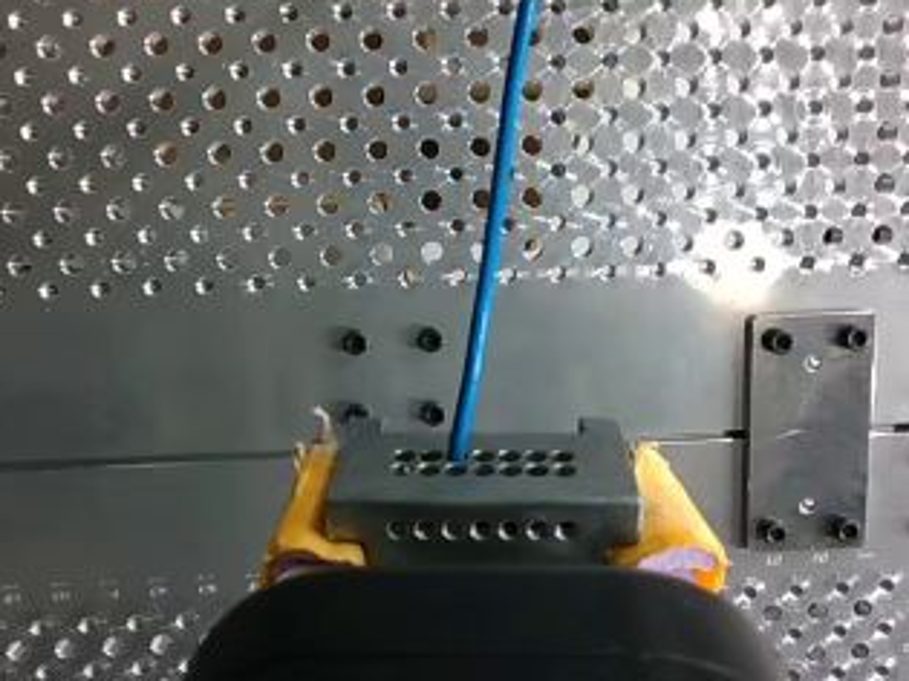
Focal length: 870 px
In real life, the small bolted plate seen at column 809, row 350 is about 9.8cm long.
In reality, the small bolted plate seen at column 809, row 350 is 4.8cm wide.
